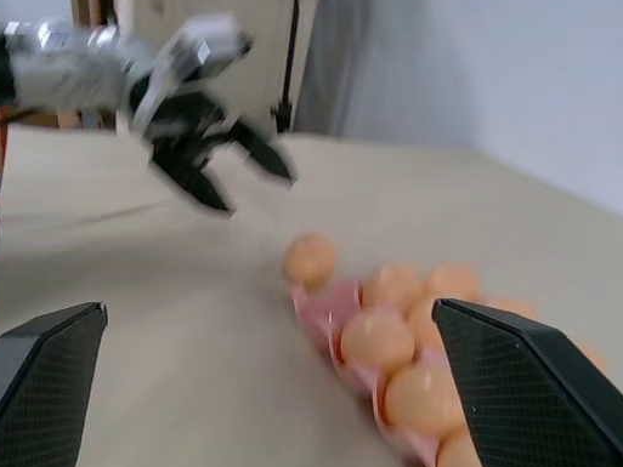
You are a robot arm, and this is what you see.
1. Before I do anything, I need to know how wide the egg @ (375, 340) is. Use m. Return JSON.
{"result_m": 0.040}
